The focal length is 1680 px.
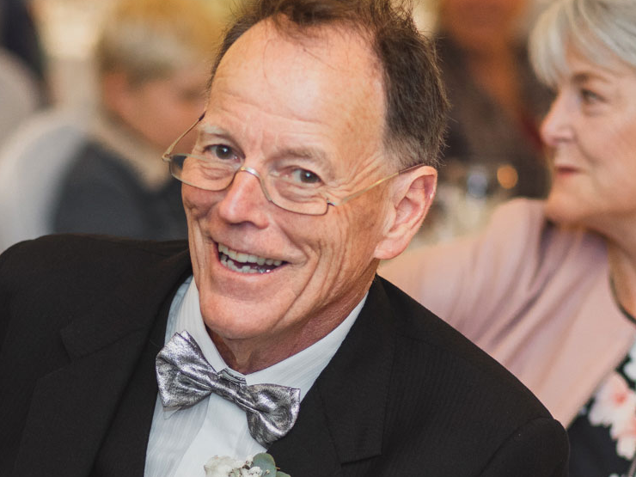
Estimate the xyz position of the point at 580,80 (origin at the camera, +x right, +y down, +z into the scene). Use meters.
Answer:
(0.37, -0.23, 2.49)

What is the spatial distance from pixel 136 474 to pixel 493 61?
3336 millimetres

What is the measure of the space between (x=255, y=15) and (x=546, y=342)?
83 centimetres

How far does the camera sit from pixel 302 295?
6.06 ft

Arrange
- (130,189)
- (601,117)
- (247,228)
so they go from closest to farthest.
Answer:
(247,228) < (601,117) < (130,189)

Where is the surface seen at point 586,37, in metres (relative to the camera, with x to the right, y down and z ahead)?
(0.38, -0.28, 2.46)

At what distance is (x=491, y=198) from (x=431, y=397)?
2110mm

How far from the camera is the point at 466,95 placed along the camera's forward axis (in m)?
4.80

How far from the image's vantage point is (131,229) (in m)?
3.54

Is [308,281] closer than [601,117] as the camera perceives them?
Yes

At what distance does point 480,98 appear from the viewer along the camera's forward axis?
481 cm

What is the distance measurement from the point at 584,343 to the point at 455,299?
7.7 inches

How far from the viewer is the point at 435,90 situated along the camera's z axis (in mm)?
1931

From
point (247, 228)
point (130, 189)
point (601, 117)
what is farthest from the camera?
point (130, 189)

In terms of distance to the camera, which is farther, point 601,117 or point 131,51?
point 131,51

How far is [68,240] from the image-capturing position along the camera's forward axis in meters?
2.07

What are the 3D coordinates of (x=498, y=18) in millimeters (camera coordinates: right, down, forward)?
(517, -632, 4978)

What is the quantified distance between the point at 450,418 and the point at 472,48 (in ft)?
10.6

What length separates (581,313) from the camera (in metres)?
2.51

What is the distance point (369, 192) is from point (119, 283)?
13.3 inches

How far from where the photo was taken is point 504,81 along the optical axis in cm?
508

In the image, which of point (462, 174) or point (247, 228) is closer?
point (247, 228)

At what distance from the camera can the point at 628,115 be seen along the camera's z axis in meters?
2.45
